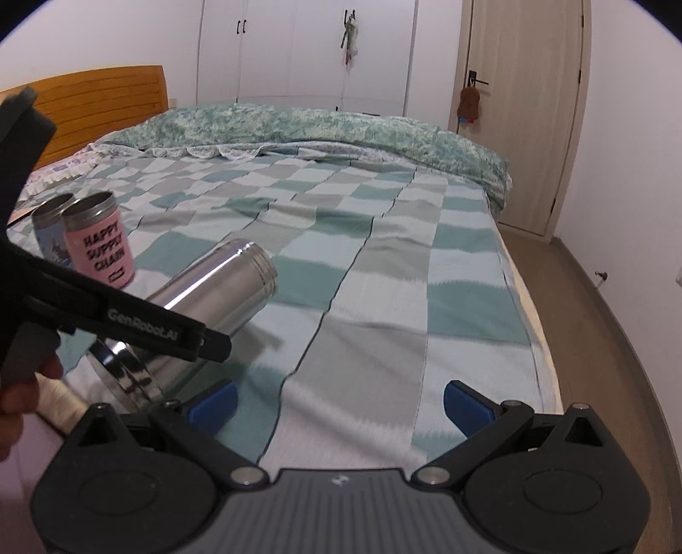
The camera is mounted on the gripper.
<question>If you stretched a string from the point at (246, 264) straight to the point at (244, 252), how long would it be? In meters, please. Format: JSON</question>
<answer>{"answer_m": 0.011}</answer>
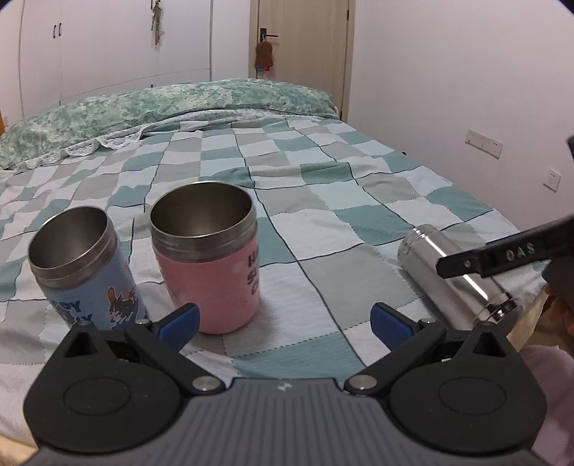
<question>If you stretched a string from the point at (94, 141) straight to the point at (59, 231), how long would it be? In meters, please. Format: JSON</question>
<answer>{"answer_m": 0.746}</answer>
